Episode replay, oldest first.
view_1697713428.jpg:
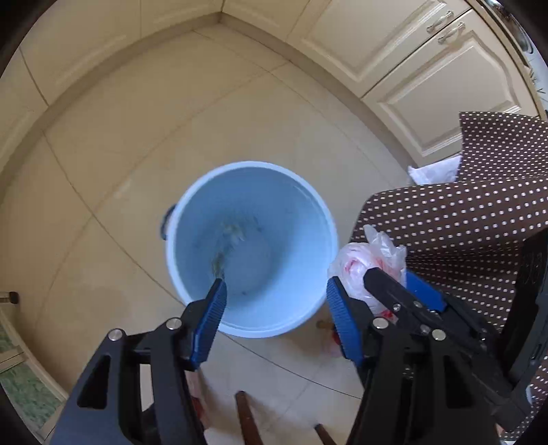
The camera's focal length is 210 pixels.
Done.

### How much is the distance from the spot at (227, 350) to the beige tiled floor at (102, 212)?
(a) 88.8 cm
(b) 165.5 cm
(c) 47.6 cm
(c)

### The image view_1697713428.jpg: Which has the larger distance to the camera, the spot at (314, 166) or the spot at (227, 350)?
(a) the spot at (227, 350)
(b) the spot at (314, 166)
(b)

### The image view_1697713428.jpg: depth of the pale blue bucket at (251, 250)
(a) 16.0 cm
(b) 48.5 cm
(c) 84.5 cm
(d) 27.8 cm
(b)

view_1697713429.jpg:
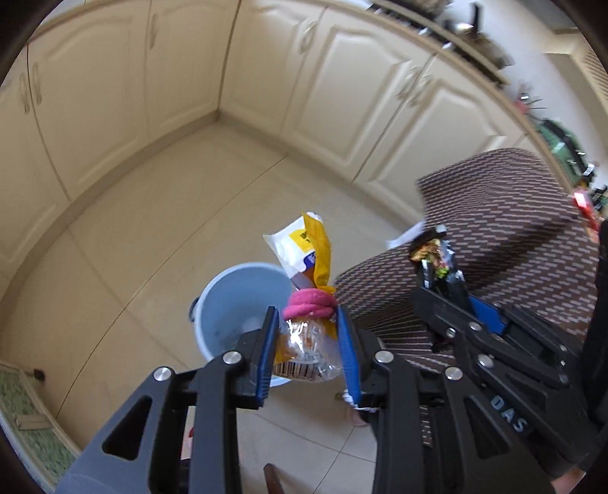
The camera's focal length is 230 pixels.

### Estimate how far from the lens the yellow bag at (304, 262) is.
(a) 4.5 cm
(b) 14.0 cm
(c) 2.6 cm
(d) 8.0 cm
(b)

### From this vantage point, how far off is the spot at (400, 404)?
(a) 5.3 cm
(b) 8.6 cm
(a)

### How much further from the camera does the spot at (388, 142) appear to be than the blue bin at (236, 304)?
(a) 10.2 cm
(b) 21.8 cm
(b)

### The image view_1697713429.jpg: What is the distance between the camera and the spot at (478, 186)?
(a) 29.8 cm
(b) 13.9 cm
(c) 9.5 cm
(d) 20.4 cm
(a)

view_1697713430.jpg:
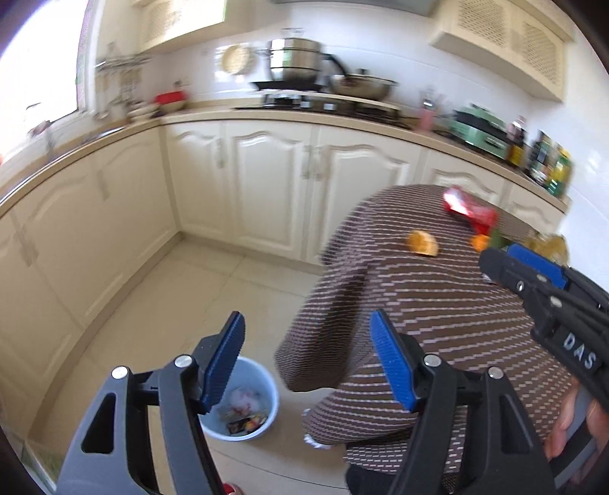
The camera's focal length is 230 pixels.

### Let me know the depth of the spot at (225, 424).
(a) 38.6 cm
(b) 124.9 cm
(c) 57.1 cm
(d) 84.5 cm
(c)

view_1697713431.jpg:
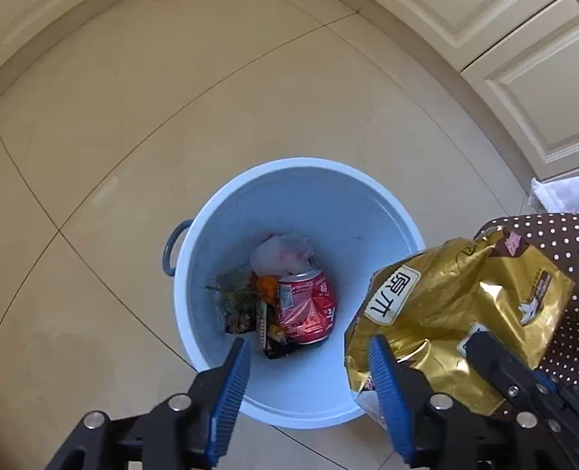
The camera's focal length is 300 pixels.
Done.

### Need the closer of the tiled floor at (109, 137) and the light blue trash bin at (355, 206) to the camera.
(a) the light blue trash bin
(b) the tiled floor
(a)

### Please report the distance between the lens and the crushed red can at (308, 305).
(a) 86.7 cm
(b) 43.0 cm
(b)

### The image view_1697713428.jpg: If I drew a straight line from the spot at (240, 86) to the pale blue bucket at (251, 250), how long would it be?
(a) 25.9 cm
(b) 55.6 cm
(b)

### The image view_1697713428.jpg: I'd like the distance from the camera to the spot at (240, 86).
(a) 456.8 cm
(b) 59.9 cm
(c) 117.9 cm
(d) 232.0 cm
(b)

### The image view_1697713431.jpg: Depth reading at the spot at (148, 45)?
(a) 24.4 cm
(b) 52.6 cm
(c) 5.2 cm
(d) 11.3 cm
(b)

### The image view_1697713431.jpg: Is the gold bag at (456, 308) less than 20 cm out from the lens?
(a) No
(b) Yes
(b)

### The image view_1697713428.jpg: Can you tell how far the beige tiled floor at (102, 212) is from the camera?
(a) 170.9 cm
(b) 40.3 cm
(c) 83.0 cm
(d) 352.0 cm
(b)

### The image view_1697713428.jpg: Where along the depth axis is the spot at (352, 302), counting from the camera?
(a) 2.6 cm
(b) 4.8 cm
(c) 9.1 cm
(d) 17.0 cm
(c)

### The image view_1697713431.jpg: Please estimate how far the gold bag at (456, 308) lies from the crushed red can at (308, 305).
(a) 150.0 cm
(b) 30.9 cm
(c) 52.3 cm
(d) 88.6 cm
(b)

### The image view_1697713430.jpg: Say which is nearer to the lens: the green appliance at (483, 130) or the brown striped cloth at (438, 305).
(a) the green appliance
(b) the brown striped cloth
(b)

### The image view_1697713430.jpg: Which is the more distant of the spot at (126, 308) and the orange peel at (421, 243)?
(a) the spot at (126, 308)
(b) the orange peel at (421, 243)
(a)

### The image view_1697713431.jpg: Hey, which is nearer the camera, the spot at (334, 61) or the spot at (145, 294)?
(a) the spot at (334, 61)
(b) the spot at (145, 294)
(b)

